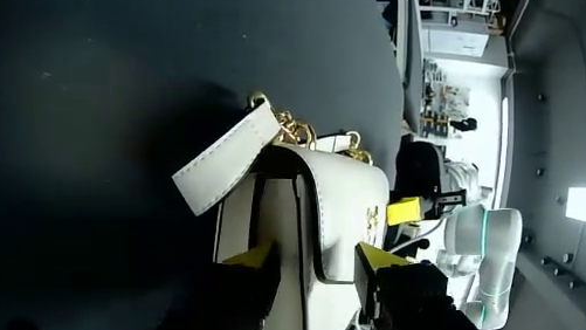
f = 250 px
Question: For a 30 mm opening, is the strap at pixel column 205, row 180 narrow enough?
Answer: Yes

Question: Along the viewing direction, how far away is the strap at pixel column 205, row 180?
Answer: 82 mm

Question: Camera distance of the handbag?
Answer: 103 mm

